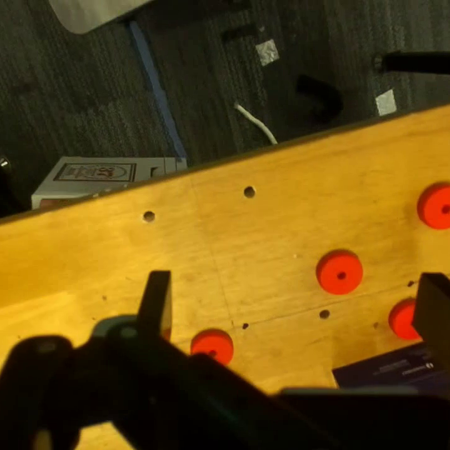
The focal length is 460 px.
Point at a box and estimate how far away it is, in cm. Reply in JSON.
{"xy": [81, 177], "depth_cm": 103.6}
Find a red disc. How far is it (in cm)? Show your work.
Location: (442, 205)
Endpoints: (442, 183), (442, 229)
Size in the image = 229 - 183 = 46 px
Physical size ≈ 3.7 cm
Depth = focal length × physical size / size in the image = 460 × 3.7 / 46 = 37.0 cm
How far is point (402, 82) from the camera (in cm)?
116.8
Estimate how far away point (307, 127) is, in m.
1.201
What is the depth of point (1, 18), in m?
1.075
